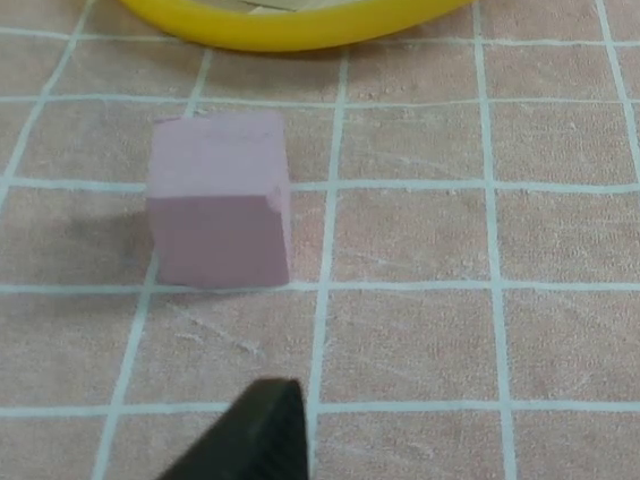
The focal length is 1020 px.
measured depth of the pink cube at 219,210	0.264 metres
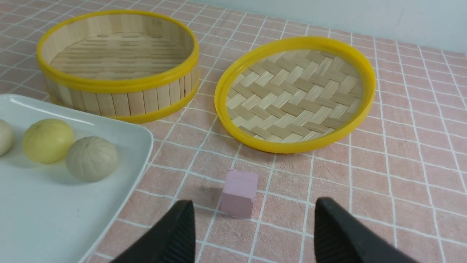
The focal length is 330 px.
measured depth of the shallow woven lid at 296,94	0.492 metres
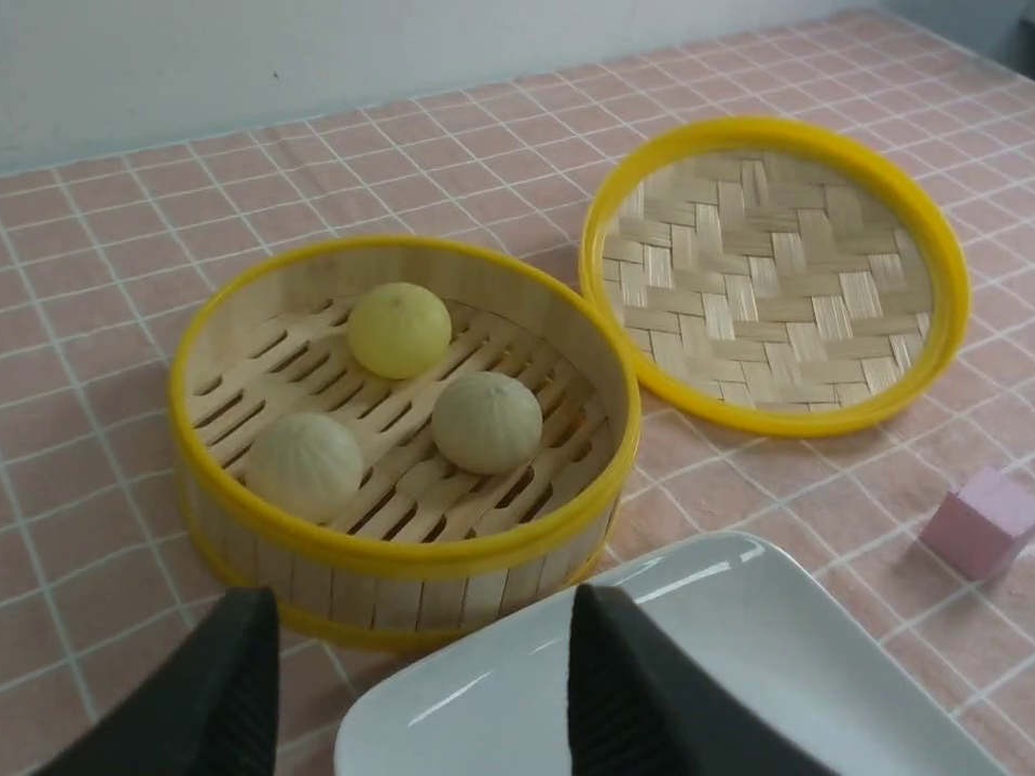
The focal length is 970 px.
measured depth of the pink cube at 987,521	0.465 metres
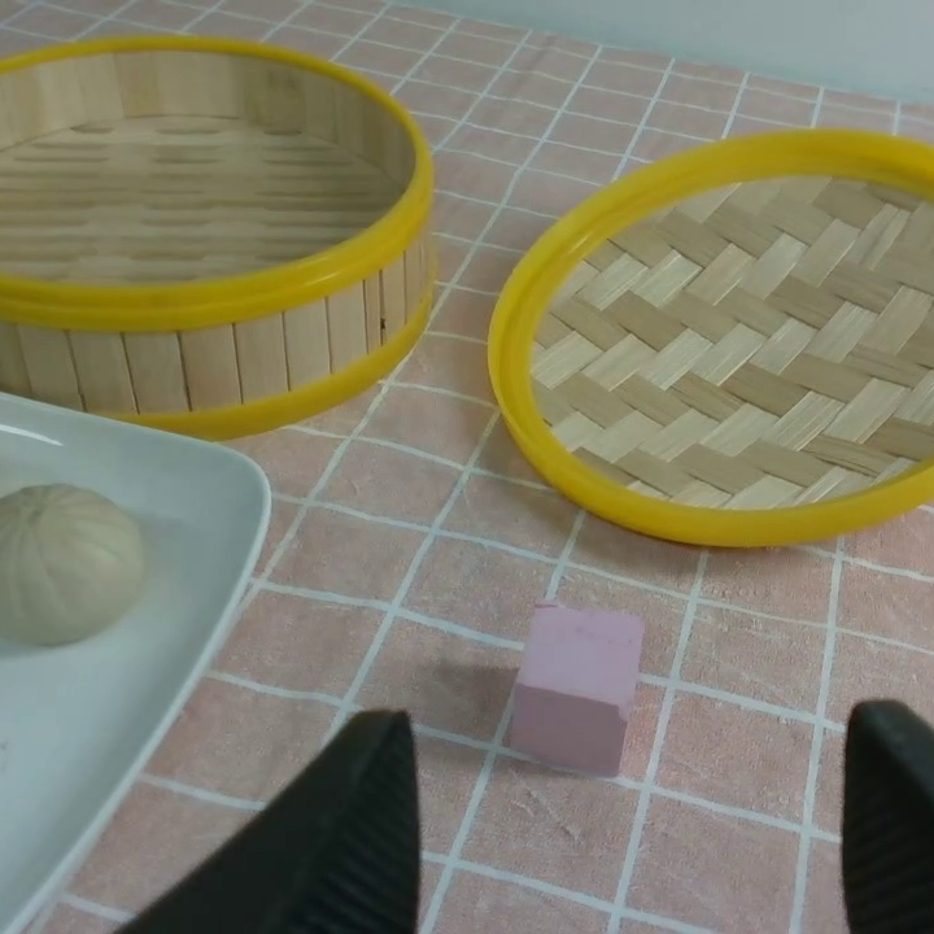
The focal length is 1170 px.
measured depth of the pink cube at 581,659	0.345 metres
